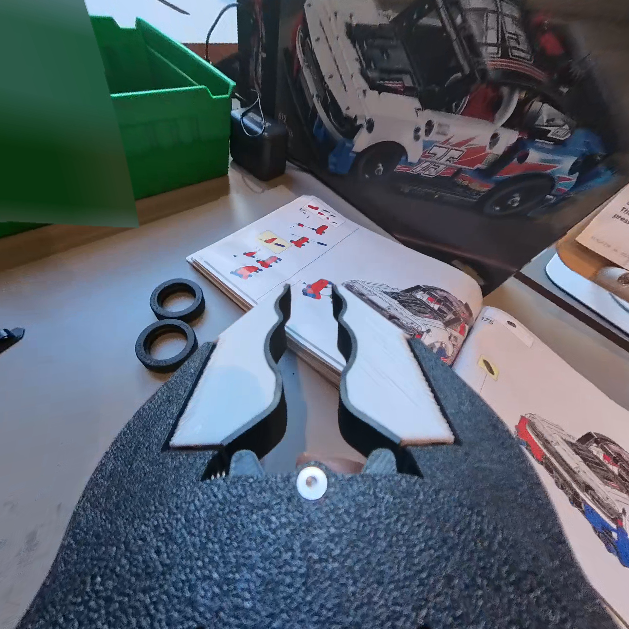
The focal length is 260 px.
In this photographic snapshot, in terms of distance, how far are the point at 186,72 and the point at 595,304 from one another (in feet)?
1.972

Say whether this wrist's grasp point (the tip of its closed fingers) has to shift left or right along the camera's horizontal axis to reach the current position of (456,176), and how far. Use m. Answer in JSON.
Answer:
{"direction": "right", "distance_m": 0.144}

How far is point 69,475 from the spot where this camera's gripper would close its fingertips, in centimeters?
18.9

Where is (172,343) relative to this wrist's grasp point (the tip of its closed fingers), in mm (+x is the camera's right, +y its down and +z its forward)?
(-118, 39, 68)

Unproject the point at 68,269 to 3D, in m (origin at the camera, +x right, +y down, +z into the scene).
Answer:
(-0.224, -0.041, 0.240)

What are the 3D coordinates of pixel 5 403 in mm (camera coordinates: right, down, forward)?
(-207, 60, 177)

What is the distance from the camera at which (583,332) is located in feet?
1.054

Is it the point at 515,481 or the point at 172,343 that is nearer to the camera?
the point at 515,481

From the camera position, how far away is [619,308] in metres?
0.354

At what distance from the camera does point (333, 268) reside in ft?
0.920

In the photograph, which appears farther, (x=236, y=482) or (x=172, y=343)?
(x=172, y=343)

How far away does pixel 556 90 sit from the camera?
0.193m

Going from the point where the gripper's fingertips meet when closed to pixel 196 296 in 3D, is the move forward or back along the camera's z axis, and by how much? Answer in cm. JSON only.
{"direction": "forward", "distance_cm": 8.2}

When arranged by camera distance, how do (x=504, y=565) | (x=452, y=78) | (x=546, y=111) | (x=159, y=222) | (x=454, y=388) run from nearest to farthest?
(x=504, y=565) < (x=454, y=388) < (x=546, y=111) < (x=452, y=78) < (x=159, y=222)

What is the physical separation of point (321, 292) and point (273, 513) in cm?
21.7

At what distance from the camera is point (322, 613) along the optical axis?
0.123 ft

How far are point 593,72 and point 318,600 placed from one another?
310 mm

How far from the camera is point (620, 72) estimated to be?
0.170 m

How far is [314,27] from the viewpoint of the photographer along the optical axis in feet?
0.938

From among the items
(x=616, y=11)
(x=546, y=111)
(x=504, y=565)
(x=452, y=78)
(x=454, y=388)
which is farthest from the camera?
(x=452, y=78)

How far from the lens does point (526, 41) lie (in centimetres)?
19.1

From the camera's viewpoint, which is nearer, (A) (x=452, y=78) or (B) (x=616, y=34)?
(B) (x=616, y=34)

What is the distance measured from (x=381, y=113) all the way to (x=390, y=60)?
0.138ft

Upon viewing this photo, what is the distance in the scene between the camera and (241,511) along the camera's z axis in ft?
0.156

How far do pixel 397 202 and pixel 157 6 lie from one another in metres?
0.628

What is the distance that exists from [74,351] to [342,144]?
356 millimetres

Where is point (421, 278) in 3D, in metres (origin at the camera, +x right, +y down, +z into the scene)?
(0.114, -0.039, 0.282)
